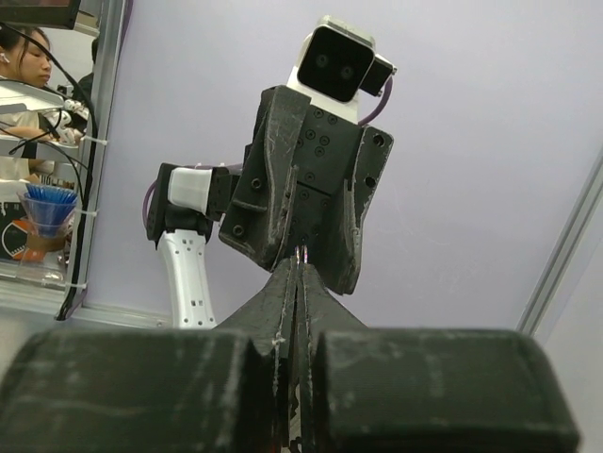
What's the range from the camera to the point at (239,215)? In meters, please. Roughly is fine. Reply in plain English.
Estimated at 0.21 m.
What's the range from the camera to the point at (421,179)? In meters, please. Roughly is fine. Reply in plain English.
Estimated at 0.76 m.
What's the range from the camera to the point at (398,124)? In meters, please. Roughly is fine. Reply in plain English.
Estimated at 0.72 m.
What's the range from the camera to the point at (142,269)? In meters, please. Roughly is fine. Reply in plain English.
Estimated at 0.72 m.
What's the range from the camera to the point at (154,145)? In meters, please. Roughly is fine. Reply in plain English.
Estimated at 0.66 m.
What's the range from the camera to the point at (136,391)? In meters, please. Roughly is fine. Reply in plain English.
Estimated at 0.03 m.
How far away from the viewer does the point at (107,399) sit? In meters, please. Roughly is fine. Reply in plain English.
Around 0.03 m.
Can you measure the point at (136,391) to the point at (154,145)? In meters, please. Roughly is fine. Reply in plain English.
~0.70 m
